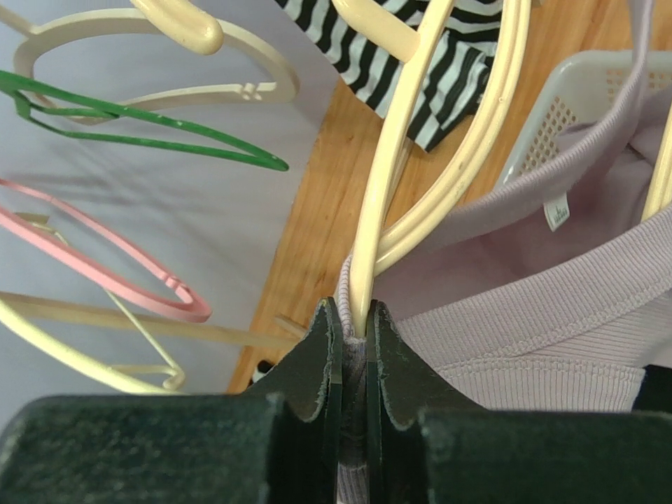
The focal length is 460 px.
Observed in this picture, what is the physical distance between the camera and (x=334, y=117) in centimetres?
86.8

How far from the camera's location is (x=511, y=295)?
14.5cm

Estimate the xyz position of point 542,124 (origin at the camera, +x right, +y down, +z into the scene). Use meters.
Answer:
(0.234, -0.145, 0.502)

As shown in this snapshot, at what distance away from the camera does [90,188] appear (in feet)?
2.059

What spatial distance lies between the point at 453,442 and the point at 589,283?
13.9 centimetres

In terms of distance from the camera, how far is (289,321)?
79.3 cm

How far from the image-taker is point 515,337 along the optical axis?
0.146 m

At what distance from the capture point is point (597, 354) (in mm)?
149

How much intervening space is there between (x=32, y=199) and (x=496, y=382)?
620 mm

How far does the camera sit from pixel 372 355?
0.097 meters

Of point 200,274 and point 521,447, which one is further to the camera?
point 200,274

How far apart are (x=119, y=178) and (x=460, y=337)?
623 mm

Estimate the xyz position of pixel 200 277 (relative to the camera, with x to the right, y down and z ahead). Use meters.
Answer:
(-0.226, 0.043, 0.772)

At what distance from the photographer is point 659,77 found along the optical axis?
44.1 cm

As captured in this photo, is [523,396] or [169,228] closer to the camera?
[523,396]

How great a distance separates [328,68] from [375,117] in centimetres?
15.8

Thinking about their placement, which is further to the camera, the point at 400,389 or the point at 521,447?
the point at 400,389

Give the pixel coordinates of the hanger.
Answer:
(400, 136)
